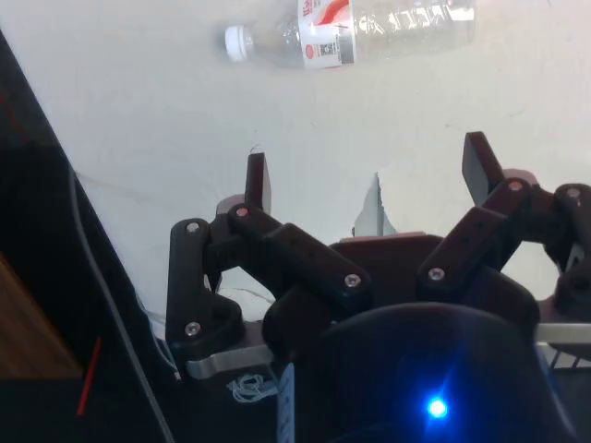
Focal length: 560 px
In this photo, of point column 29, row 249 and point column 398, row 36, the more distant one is point column 29, row 249.
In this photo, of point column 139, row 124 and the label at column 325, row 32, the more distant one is point column 139, row 124.
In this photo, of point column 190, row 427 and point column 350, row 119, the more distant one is point column 190, row 427.
